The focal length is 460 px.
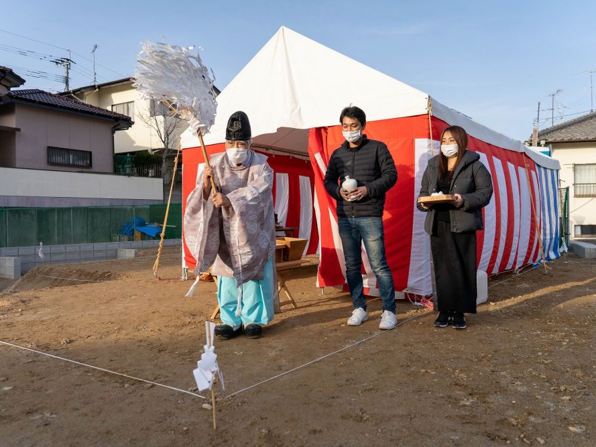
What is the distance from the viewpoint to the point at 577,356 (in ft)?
9.15

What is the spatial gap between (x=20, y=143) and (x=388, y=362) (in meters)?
14.9

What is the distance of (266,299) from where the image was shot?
11.1 ft

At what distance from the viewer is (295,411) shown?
204 centimetres

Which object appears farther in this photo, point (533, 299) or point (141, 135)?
point (141, 135)

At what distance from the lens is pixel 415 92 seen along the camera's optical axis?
4210mm

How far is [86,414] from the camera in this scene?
2076mm

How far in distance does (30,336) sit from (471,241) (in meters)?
3.37

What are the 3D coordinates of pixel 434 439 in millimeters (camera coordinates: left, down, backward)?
(-520, 823, -1770)

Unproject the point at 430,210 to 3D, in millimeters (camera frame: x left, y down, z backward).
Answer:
(-989, -95, -3469)

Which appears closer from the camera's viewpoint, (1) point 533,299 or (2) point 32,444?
(2) point 32,444

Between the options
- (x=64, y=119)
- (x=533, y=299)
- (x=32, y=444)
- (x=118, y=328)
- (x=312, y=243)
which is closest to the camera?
(x=32, y=444)

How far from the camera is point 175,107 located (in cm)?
309

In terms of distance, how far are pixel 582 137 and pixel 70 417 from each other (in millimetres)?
20985

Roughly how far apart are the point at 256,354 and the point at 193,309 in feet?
5.06

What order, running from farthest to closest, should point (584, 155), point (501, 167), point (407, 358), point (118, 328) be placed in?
point (584, 155)
point (501, 167)
point (118, 328)
point (407, 358)

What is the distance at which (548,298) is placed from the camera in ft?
15.5

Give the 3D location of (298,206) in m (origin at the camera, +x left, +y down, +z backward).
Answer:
(0.00, -0.30, -8.42)

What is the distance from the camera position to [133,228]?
40.4 ft

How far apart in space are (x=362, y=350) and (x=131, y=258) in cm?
883

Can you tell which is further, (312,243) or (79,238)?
(79,238)

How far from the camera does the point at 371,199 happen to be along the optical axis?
11.4ft

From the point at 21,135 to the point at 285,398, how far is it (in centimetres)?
1499
